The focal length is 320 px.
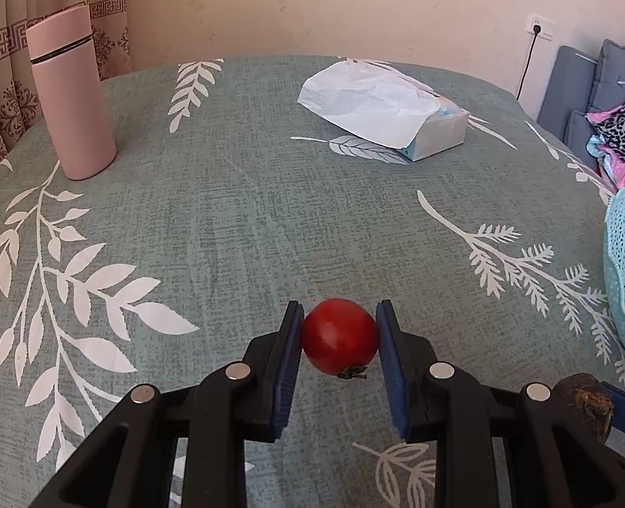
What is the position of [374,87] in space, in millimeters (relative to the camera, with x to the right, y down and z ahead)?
(54, -149, 258)

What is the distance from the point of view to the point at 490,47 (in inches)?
35.59

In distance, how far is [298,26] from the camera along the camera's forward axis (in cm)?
79.6

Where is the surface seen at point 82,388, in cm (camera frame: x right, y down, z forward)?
(-12.7, 7.6, 13.3)

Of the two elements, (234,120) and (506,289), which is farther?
(234,120)

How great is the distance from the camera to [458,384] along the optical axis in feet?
0.236

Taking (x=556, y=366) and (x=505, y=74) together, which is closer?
(x=556, y=366)

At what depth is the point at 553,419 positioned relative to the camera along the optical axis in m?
0.052

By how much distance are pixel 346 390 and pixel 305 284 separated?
0.068m

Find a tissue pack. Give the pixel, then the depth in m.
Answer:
[389, 113], 0.254 m

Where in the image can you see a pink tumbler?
(73,91)

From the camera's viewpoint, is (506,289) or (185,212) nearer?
(506,289)

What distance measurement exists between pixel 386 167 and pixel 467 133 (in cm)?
15.1

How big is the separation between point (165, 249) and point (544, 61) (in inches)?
62.11

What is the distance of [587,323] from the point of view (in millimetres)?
169

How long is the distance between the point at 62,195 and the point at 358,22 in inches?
37.88

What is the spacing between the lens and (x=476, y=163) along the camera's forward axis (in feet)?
0.944

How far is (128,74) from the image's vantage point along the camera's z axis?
0.359 m

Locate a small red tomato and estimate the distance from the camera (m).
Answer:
(339,335), 0.110 m

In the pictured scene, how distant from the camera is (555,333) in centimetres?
16.6

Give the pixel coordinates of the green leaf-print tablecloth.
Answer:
[238, 223]
